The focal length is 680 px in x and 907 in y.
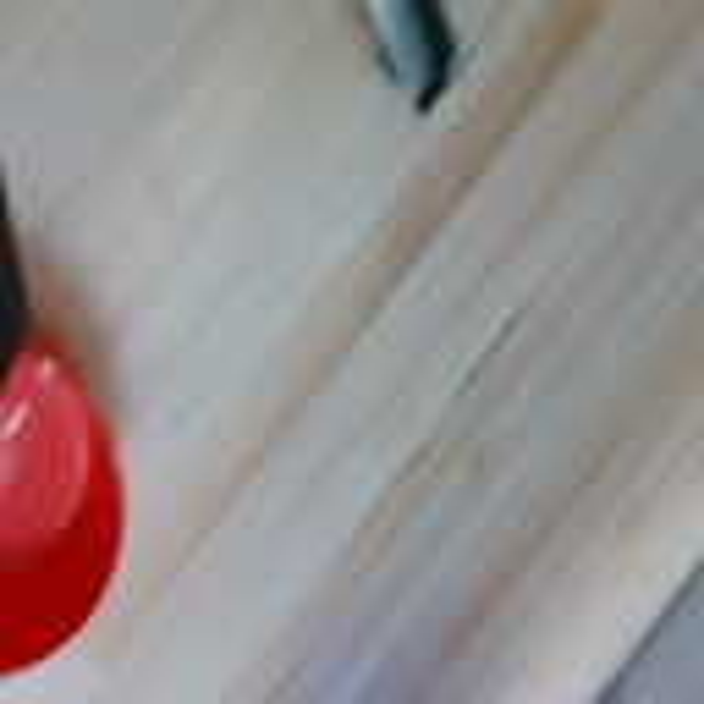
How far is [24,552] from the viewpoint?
0.35 metres

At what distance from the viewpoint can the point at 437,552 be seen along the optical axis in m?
0.46

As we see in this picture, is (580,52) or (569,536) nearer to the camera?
(580,52)

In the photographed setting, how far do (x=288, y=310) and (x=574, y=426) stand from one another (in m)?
0.22

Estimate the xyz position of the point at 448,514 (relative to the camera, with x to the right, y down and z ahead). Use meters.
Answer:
(0.063, 0.082, 0.452)

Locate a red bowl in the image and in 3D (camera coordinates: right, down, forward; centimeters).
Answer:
(52, 514), at (-15.3, 6.3, 35.0)

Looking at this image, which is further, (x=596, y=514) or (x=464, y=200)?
(x=596, y=514)

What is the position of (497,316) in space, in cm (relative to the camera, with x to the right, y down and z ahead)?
(9.0, -1.6, 42.0)

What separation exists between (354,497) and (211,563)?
0.295 ft

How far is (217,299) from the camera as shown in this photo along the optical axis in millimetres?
351

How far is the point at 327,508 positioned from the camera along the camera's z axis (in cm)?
41.4

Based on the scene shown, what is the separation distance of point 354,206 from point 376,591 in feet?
0.65

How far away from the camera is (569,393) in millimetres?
461

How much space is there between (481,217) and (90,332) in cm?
21.8

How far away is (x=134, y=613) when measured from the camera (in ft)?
1.27

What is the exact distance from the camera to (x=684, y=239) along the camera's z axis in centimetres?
46.1

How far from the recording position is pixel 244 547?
40.0cm
